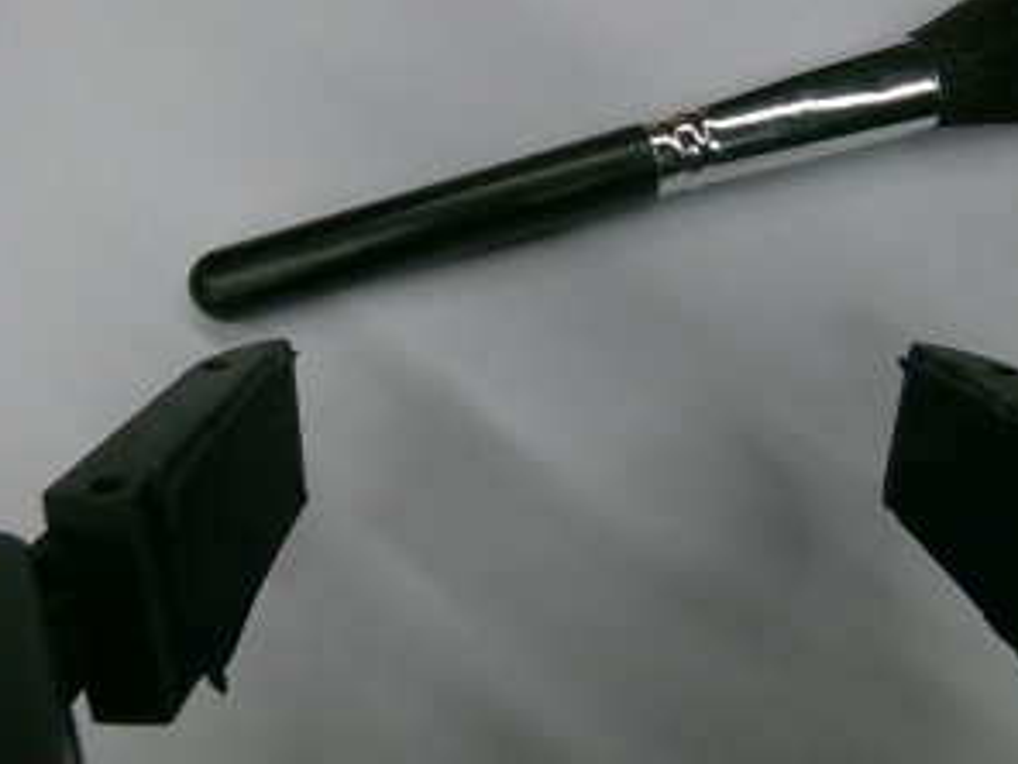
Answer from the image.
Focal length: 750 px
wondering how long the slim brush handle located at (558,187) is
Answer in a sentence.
I'd say 2.9 in.
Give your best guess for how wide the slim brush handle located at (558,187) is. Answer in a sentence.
It's about 0.4 in across.
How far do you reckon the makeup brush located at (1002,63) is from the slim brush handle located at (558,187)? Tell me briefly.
Roughly 2.7 in.
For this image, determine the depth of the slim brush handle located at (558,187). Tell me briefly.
About 4.5 in.
